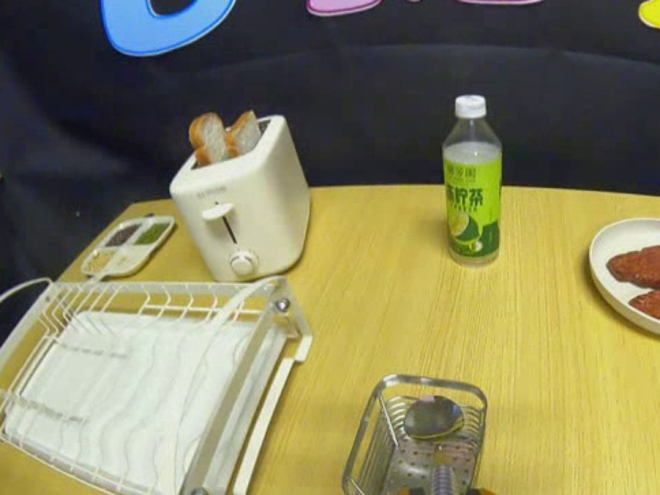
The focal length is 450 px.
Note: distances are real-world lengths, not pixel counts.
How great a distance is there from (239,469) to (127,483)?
11.8 cm

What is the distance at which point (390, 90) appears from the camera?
25.70 inches

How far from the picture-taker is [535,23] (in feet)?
1.693

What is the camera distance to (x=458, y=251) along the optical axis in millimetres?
468

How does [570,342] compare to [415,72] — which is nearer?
[570,342]

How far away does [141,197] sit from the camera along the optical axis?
96.9 centimetres

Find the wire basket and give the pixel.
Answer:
(415, 442)

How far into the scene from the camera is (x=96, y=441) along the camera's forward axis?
0.377 meters

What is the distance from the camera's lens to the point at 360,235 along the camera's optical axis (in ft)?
1.904

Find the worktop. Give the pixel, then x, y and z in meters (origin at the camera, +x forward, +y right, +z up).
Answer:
(630, 452), at (0.232, 0.208, -0.164)

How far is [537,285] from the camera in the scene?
1.371ft

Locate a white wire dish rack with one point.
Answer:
[134, 390]

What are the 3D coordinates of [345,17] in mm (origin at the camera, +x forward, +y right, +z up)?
(591, -5, 398)

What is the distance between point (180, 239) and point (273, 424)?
1.432ft

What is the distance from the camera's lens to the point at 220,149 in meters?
0.552

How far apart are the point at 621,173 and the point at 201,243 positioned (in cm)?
64.0

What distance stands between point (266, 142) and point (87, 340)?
366mm

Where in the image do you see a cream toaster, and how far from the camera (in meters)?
(243, 206), 0.485 meters

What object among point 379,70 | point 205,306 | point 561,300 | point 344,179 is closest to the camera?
point 561,300

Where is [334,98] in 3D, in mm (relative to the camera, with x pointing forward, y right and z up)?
(688, -6, 274)

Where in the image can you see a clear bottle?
(472, 182)
